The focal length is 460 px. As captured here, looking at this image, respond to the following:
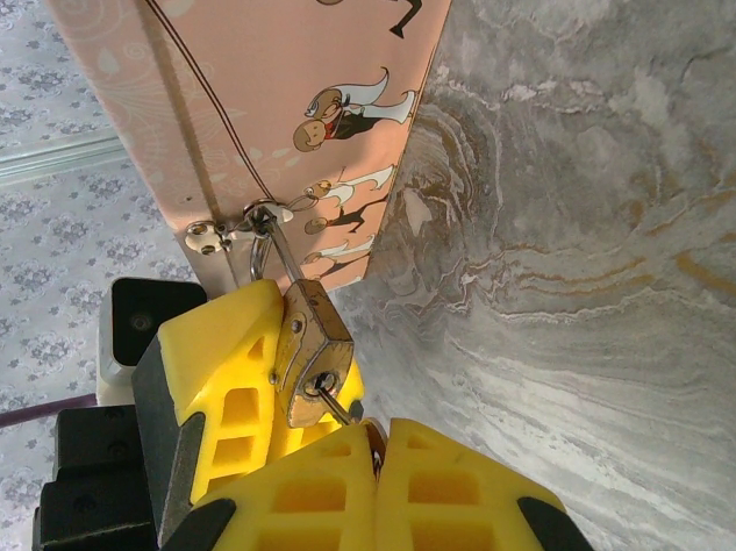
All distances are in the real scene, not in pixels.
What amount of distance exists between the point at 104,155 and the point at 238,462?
2.438 ft

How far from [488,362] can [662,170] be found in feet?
0.310

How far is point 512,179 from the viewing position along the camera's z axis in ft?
0.367

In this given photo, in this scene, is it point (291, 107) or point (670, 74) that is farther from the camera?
point (291, 107)

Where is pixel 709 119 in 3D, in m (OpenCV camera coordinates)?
(0.050, -0.023, 0.065)

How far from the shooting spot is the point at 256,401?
0.119m

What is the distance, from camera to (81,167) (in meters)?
0.709

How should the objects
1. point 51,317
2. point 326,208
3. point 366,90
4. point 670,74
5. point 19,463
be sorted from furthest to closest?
1. point 51,317
2. point 19,463
3. point 326,208
4. point 366,90
5. point 670,74

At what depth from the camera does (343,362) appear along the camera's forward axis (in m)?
0.107

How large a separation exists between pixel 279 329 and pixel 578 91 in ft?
0.285

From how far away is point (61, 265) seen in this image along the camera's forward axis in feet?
2.187

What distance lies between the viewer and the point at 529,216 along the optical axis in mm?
111

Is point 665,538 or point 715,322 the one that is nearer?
point 715,322

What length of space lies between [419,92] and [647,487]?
0.121 m

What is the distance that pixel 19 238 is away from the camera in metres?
0.665

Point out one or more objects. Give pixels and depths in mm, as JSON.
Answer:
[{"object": "padlock", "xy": [309, 352], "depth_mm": 105}, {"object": "key", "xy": [376, 437], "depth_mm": 84}]

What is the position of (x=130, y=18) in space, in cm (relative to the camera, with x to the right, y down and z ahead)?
(-4.5, -4.9, 8.5)

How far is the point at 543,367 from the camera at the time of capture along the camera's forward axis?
0.411 ft
